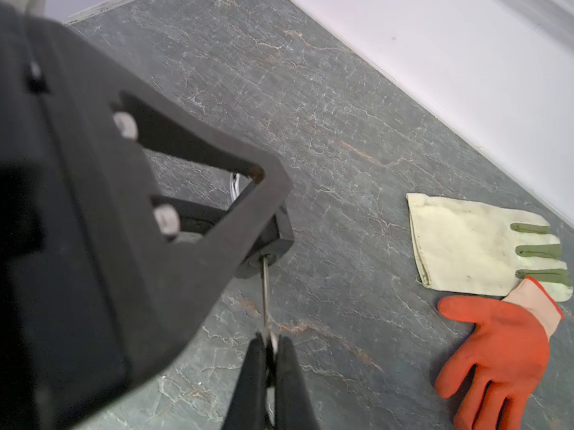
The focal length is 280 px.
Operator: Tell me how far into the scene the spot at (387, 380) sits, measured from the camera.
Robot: Somewhere near 32.8 cm.
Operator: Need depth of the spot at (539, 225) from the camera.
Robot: It's about 47.5 cm away.
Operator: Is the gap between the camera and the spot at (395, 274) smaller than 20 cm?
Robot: No.
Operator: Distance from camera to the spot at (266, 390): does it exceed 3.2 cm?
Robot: Yes.
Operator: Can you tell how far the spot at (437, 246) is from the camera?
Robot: Close to 40.8 cm.
